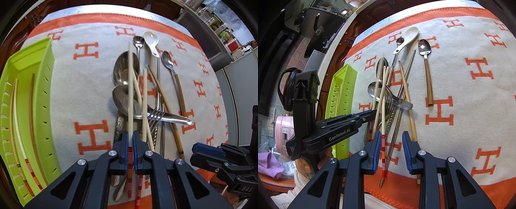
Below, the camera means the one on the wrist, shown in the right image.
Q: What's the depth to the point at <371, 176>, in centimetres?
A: About 19.2 centimetres
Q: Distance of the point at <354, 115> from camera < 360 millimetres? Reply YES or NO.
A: YES
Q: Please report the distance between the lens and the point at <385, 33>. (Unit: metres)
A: About 0.266 metres
